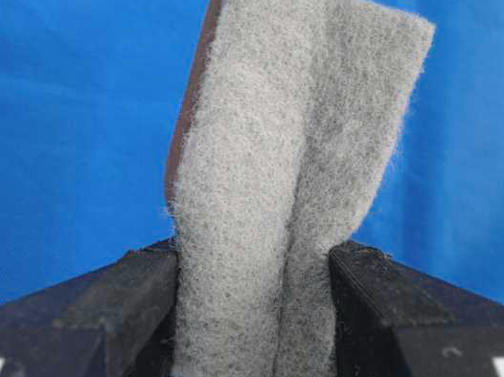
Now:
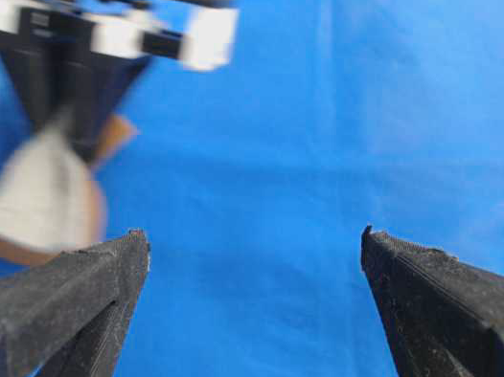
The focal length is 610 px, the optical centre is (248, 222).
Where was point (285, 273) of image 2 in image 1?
hidden
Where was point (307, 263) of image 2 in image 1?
hidden
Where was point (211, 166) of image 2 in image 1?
hidden
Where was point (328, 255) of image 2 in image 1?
hidden
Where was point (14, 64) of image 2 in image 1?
moved
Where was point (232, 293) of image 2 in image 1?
hidden
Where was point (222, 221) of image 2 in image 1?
hidden
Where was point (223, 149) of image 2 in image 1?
hidden
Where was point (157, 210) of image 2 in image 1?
hidden
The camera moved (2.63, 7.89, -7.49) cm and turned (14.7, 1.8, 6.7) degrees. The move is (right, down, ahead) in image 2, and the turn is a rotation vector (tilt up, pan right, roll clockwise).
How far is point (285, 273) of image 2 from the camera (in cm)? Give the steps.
Match in image 1: hidden, so can't triangulate
Depth by eye ≈ 33.0 cm
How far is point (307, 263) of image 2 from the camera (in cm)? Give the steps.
Match in image 1: hidden, so can't triangulate
Depth by eye ≈ 33.4 cm
